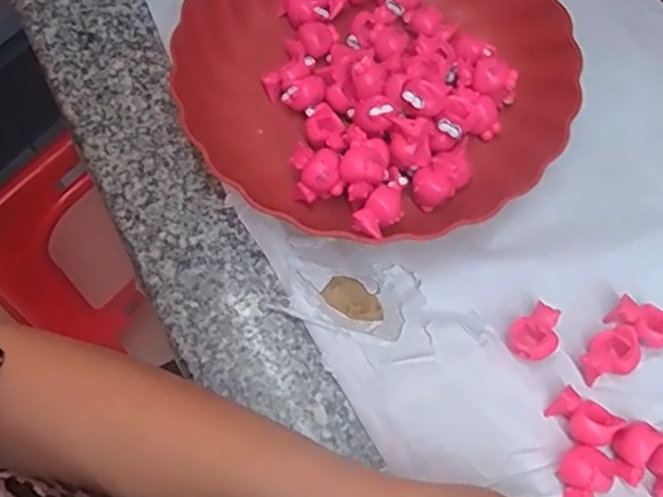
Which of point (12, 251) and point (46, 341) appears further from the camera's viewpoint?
point (12, 251)

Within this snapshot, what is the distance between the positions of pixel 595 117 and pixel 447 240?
0.133m

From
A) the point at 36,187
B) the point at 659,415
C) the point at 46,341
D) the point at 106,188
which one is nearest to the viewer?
the point at 46,341

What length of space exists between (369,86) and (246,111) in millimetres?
83

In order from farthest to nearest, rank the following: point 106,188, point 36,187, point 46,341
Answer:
point 36,187 → point 106,188 → point 46,341

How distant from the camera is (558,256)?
0.394 metres

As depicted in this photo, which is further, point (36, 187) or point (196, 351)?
point (36, 187)

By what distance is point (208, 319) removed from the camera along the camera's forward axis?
393mm

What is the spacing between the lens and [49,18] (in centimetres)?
46.5

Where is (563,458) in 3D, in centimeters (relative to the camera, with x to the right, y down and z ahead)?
(12.0, 10.8, 34.9)

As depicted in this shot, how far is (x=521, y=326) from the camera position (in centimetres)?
37.3

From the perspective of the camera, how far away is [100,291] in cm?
97.6

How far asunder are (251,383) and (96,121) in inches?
8.14

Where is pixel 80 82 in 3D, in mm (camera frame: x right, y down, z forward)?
(-175, -116, 447)

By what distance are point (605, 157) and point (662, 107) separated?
0.059 m

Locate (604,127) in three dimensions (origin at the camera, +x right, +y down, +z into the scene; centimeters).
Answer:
(17.7, -7.9, 42.5)

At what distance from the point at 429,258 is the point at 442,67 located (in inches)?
4.98

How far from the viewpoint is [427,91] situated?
38.5 centimetres

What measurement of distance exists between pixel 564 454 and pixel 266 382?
6.48 inches

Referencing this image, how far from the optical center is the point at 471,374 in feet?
1.223

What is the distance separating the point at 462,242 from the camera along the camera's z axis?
1.308 ft

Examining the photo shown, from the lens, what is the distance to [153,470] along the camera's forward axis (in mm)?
312
